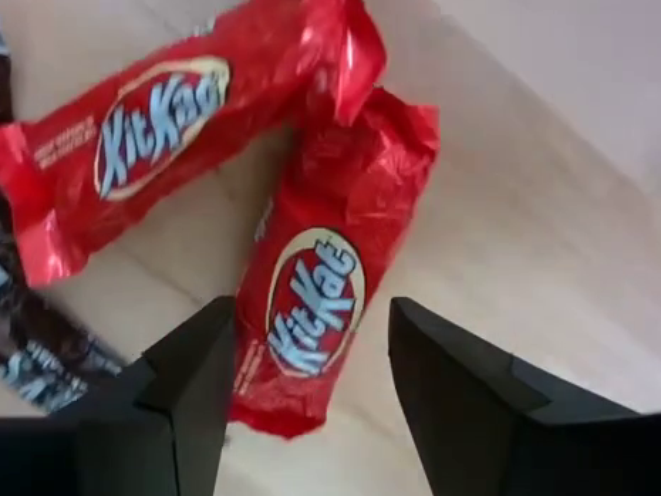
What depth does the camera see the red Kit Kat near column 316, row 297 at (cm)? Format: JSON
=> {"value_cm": 10}
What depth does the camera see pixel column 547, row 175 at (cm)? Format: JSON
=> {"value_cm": 11}
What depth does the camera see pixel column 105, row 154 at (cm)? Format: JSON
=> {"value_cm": 9}
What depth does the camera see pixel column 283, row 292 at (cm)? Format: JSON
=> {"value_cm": 10}
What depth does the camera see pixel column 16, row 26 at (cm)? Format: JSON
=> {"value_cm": 9}
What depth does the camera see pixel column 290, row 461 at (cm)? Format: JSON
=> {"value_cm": 14}
